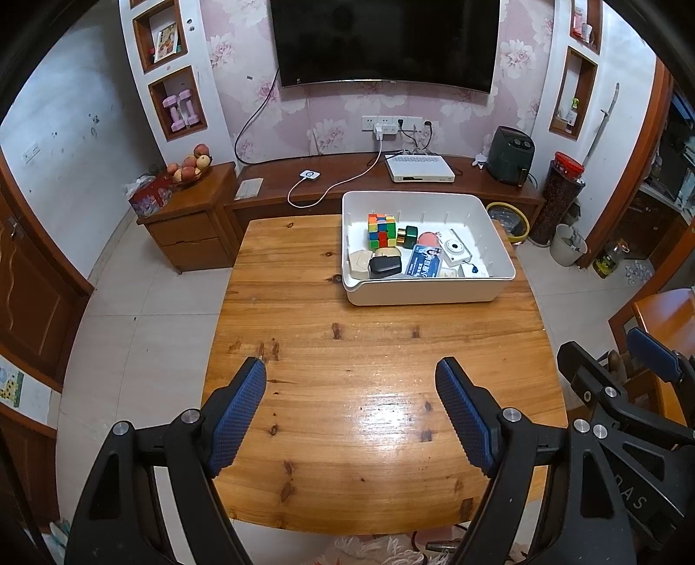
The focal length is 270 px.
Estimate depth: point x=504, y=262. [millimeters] 419 millimeters.
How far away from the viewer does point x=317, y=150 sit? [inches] 50.9 inches from the camera.
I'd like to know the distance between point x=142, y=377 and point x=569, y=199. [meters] Close to 2.434 meters.
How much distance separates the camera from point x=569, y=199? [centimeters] Point x=569, y=199 sits about 103.3 centimeters away.
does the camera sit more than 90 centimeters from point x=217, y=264 yes
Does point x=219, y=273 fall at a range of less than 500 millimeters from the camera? no
